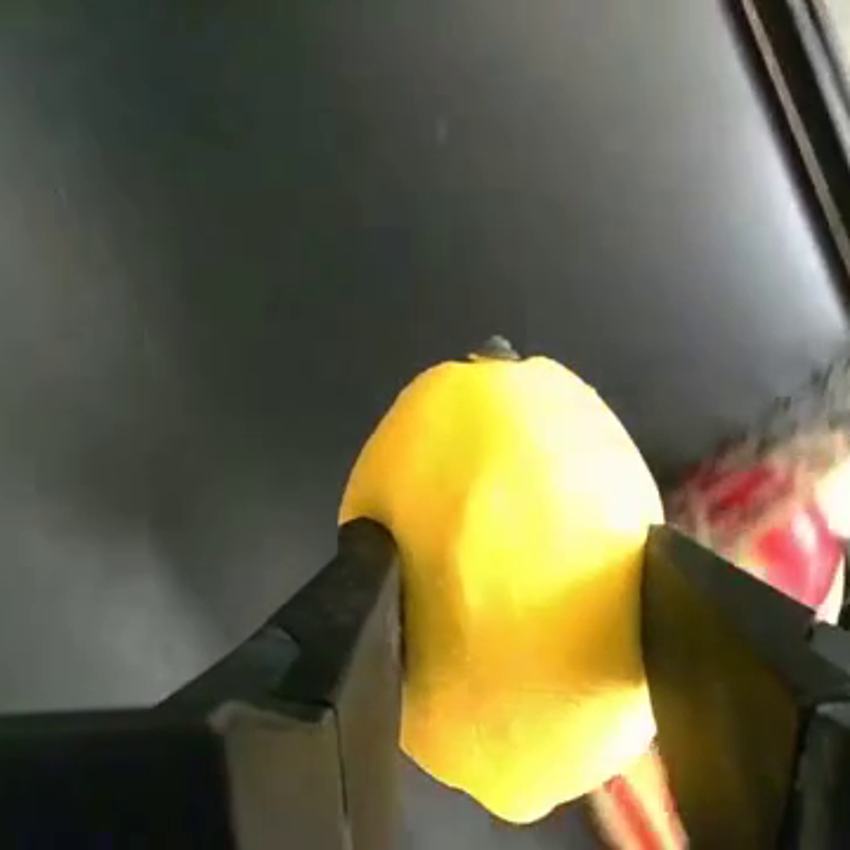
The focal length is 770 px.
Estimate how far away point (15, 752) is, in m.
0.04
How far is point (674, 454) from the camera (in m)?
0.35
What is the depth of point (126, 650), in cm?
26.5
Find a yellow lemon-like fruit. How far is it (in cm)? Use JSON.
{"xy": [501, 475], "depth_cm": 9.5}
